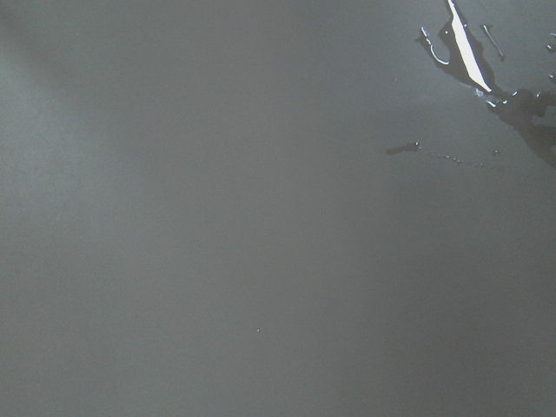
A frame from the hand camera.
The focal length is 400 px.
is the spot at pixel column 403, row 48 nearer to camera compared to the spot at pixel column 92, row 391
Reply YES or NO.
NO
How far is the spot at pixel column 115, row 91 from the spot at pixel column 403, row 48? [cm]
34.3 cm
Distance of the spot at pixel column 367, row 198 from the lens? [cm]
43.8 cm
Compute the depth of the spot at pixel column 472, row 314 in camera coordinates. [cm]
40.9 cm
What is the distance between the camera and the spot at pixel column 6, row 268? [cm]
41.9 cm
